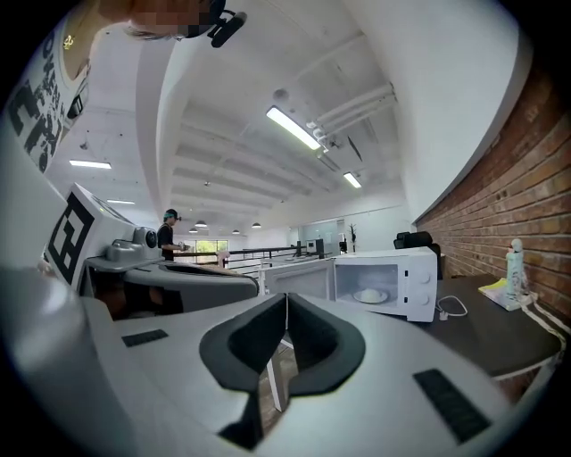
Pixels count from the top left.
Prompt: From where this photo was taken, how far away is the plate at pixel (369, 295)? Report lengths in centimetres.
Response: 51.0 cm.

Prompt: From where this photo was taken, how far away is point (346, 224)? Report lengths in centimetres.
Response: 506.7 cm.

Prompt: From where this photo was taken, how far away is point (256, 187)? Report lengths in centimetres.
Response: 502.5 cm.

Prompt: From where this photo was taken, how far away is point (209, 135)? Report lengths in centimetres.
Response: 220.4 cm.

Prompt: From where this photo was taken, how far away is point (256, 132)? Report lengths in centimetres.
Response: 245.9 cm.

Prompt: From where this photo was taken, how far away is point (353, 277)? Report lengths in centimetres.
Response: 75.1 cm.

